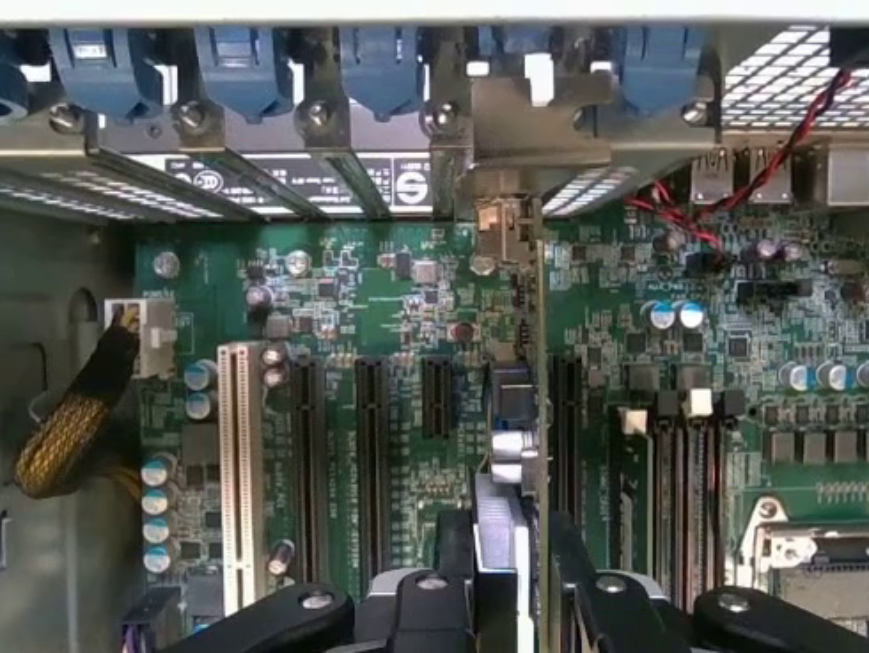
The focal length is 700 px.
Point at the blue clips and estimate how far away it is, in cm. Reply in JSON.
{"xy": [243, 64], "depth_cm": 9.8}
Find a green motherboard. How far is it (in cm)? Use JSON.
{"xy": [367, 295], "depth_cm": 22.4}
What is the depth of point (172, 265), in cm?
22.2
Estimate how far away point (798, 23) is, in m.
0.074
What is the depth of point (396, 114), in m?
0.109
